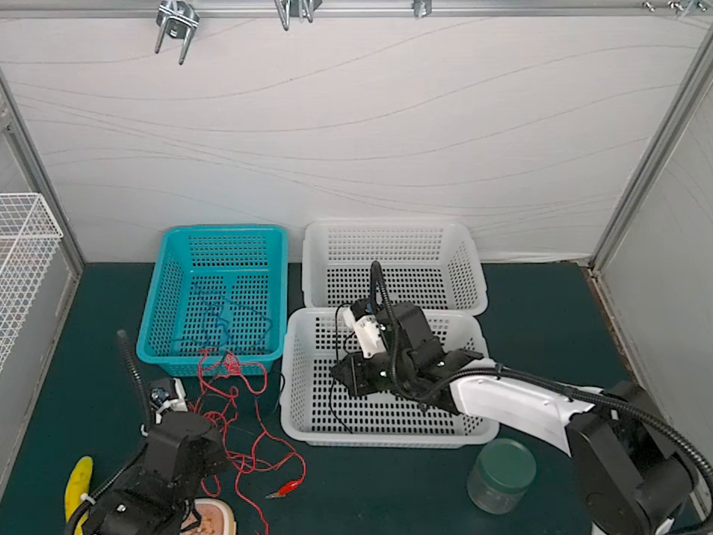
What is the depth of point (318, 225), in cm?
117.3
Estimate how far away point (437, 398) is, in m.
0.700
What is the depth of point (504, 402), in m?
0.617
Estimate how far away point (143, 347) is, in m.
0.974
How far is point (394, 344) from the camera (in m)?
0.756
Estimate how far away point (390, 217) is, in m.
1.202
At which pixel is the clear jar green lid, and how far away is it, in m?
(501, 475), 0.815 m
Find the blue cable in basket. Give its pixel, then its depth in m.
(235, 322), 1.134 m
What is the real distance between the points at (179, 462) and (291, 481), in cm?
31.1
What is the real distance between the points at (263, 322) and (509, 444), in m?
0.534
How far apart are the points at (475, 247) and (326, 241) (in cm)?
31.7
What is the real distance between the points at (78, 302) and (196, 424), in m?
0.685
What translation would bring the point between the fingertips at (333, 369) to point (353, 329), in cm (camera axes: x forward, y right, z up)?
-6.9, 3.0, 6.9
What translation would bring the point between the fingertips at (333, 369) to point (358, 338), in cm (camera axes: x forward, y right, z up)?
-7.8, 3.7, 5.7
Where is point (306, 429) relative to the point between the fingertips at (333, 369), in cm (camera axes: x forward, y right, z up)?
3.6, -4.8, -10.9
